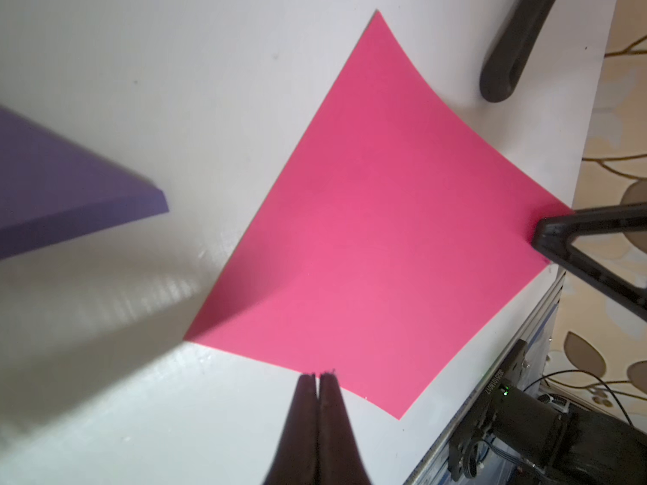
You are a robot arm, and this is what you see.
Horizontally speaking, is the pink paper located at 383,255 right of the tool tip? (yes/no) Yes.
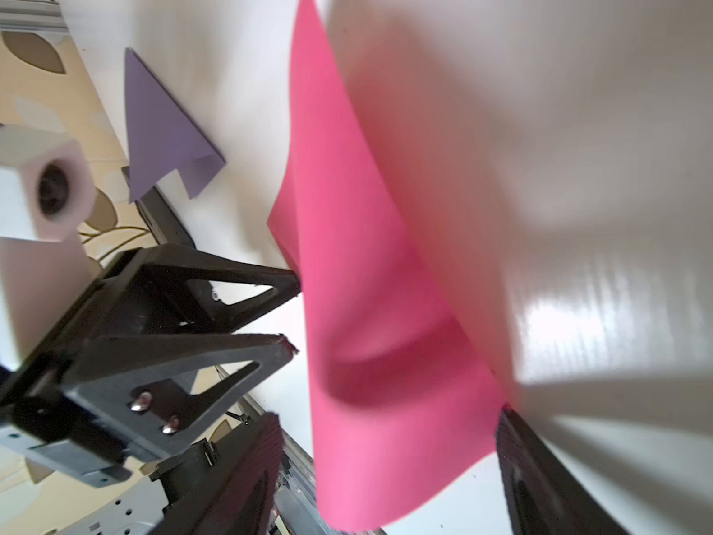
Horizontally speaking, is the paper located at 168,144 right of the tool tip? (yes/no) No.
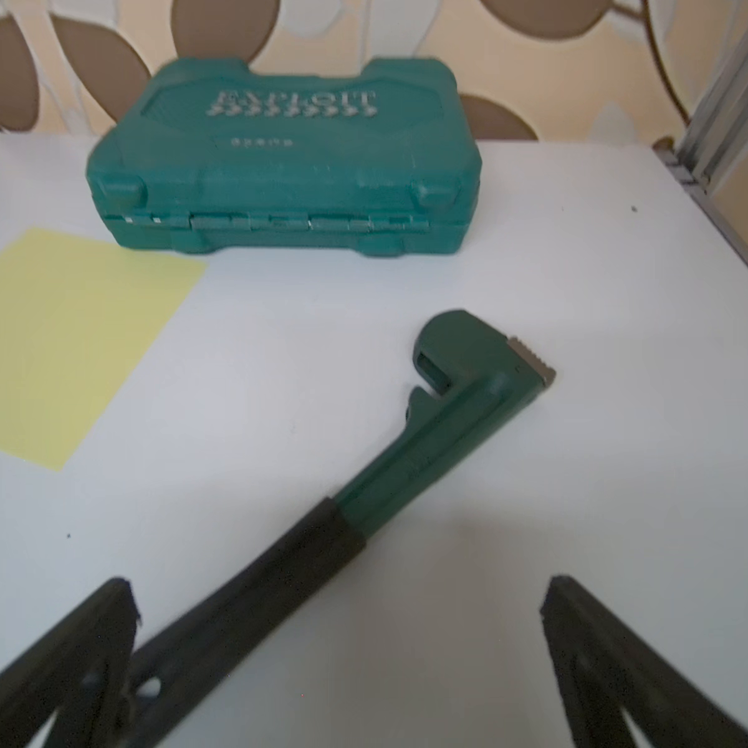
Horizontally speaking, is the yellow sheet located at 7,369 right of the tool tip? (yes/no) No.
